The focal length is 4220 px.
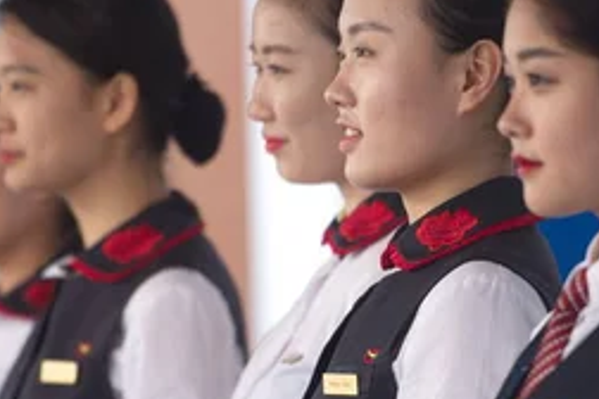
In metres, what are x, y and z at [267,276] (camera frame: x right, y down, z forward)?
(-0.09, 0.22, 12.09)

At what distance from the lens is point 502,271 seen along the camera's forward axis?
174 inches

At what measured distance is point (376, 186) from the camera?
4589 millimetres

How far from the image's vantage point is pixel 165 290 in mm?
5572

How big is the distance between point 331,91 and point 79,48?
125 centimetres

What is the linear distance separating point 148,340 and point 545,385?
1.66m

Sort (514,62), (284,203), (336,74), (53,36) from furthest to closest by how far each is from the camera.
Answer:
(284,203) > (53,36) > (336,74) > (514,62)

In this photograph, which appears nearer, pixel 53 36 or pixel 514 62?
pixel 514 62

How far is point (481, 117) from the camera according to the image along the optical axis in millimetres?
4555

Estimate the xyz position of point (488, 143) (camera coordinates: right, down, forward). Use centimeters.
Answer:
(21, -6, 458)

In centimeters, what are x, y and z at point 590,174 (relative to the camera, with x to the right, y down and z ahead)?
(27, -2, 396)

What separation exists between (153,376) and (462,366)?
4.13 ft

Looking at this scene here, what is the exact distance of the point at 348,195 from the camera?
16.9 ft

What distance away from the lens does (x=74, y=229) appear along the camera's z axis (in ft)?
21.6

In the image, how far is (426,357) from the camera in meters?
4.31

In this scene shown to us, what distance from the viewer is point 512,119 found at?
4.02m

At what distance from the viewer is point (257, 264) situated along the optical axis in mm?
12162

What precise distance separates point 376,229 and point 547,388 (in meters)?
1.06

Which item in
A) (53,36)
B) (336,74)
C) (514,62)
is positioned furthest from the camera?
(53,36)

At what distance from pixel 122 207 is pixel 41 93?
203 millimetres

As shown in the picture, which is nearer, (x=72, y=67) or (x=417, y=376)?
(x=417, y=376)

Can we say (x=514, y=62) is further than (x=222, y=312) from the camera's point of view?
No

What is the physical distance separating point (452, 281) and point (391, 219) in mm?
556
